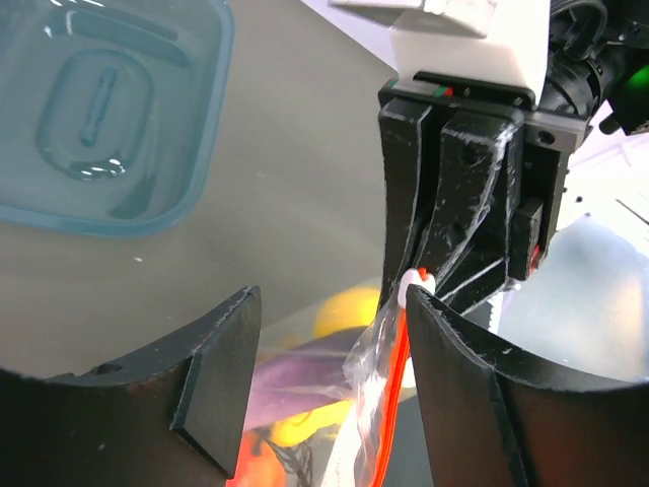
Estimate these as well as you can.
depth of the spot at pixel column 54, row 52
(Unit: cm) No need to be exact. 45
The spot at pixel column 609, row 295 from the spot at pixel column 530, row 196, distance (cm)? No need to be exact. 73
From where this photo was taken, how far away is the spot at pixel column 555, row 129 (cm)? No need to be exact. 13
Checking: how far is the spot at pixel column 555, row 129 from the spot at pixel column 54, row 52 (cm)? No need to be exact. 53
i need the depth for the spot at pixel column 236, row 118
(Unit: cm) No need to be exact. 53
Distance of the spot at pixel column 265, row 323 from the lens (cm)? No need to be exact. 45
